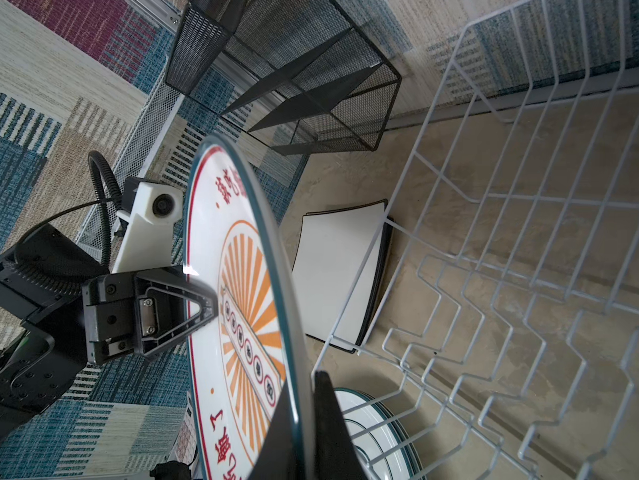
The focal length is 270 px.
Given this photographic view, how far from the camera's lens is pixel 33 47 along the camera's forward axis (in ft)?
1.56

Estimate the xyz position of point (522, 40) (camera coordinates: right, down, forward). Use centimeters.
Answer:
(24.5, -22.6, 33.6)

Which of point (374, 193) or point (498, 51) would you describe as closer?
point (498, 51)

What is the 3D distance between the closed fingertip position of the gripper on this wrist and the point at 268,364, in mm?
44

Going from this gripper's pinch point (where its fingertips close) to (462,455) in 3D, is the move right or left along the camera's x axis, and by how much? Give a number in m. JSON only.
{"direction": "right", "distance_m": 0.150}

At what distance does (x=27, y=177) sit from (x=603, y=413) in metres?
0.88

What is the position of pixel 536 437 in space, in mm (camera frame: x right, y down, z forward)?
(192, 163, 250)

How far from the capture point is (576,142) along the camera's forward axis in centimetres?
30.7

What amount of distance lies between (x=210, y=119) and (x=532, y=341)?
0.73 meters

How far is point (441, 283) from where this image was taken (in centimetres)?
36.1

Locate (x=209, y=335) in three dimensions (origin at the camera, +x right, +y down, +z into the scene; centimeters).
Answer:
(-8.5, 6.9, 20.5)

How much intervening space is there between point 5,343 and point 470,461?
0.83 meters

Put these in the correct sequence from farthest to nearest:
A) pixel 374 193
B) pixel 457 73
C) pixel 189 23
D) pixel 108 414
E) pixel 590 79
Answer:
pixel 108 414, pixel 374 193, pixel 457 73, pixel 590 79, pixel 189 23

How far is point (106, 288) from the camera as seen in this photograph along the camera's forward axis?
202mm

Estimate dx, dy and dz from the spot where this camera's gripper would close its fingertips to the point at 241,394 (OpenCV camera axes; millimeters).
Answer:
(-43, 40, 70)

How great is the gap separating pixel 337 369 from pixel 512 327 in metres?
0.25

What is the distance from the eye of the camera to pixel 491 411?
279 millimetres

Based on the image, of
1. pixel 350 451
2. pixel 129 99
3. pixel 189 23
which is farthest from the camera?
pixel 129 99

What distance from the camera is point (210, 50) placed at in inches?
13.44

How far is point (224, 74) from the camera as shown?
0.66 metres

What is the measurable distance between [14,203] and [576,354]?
2.871ft

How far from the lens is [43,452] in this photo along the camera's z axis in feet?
1.95

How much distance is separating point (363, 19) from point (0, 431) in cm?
62.9

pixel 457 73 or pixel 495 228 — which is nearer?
pixel 495 228

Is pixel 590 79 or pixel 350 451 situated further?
pixel 590 79

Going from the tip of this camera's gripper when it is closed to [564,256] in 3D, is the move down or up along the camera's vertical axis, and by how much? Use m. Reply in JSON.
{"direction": "up", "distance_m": 0.034}

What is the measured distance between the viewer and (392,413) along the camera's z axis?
34.7 cm
